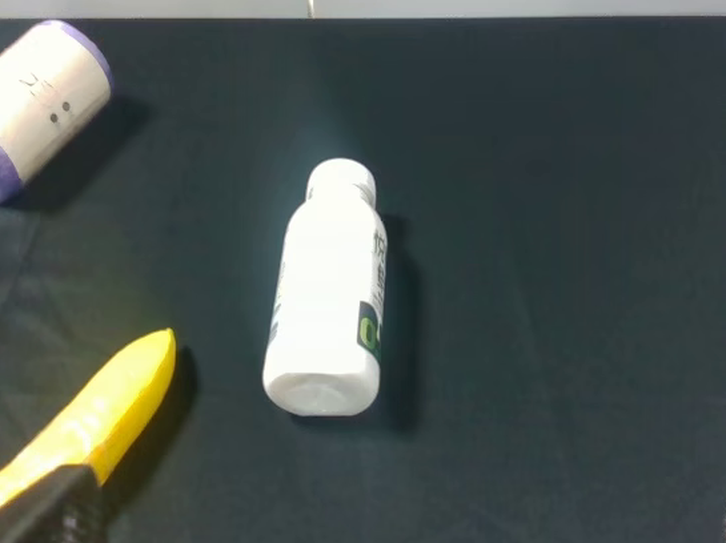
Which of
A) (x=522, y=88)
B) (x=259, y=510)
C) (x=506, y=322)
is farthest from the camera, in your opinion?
(x=522, y=88)

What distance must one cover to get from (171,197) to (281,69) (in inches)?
5.89

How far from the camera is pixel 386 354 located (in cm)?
43.9

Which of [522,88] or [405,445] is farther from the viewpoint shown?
[522,88]

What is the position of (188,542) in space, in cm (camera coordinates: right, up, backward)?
(-7.9, -12.4, -37.2)

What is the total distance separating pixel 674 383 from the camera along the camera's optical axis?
1.375 ft

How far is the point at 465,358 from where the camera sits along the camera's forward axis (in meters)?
0.434

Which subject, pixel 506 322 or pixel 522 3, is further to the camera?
pixel 522 3

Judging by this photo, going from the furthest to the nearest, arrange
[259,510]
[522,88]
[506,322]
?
[522,88] → [506,322] → [259,510]

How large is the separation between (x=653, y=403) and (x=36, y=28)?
44.8 cm

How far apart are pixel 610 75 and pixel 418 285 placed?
0.246m

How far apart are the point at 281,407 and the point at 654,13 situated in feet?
1.477

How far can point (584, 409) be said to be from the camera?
41.1 cm

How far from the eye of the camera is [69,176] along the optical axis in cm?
53.9

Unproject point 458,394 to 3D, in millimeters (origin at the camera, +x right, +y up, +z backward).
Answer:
(50, -64, -420)

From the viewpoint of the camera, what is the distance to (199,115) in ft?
1.903

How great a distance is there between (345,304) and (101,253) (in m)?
0.171

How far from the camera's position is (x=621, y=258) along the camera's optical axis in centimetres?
47.7

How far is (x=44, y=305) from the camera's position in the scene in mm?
467

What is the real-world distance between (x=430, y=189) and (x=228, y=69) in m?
0.198

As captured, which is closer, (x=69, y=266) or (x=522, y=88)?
(x=69, y=266)

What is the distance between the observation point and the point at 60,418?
0.382m

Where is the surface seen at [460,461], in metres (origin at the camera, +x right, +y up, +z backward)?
(0.048, -0.093, -0.395)
